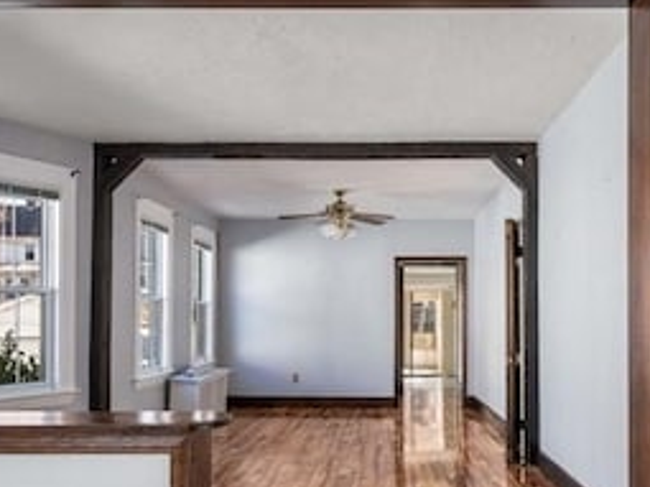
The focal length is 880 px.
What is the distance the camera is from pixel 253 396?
11230mm

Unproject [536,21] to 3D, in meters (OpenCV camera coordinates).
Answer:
(0.91, -0.94, 3.79)

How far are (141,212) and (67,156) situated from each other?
1.65 metres

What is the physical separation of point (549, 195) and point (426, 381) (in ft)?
33.1

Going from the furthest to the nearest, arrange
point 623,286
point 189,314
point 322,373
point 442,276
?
point 442,276
point 322,373
point 189,314
point 623,286

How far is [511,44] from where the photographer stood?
414 centimetres

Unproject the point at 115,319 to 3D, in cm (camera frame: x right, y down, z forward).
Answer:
(-160, 60, 685)

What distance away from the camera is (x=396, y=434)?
8589mm

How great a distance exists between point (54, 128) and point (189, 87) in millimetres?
1522

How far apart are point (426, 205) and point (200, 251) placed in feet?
9.22

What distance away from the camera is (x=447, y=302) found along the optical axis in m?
19.3

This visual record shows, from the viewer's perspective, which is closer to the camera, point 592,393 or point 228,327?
point 592,393

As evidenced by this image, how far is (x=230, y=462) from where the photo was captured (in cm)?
690

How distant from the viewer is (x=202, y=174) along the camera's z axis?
797 cm

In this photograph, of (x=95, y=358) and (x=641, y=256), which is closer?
(x=641, y=256)

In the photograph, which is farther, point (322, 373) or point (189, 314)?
point (322, 373)

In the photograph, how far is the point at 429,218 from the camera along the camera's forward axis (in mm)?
11151

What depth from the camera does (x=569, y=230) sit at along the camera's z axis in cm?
544

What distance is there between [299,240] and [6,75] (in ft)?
22.7

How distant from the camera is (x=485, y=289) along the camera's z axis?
10.4 m

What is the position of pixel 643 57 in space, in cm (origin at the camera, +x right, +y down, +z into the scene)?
(83, -48, 228)

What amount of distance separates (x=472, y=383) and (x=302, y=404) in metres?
2.19

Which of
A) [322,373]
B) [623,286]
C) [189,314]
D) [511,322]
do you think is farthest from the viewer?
[322,373]
